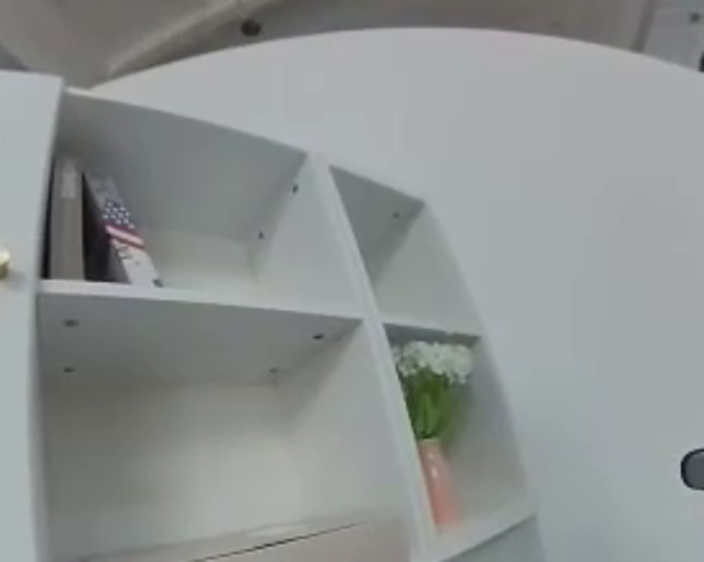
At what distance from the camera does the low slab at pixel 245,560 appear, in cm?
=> 25.2 cm
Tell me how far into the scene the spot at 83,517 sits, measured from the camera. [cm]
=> 34.0 cm
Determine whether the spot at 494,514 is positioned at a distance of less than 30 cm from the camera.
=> no
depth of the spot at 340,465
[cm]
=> 49.8 cm
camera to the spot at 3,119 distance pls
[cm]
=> 32.3 cm
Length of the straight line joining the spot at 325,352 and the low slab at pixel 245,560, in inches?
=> 13.2 in
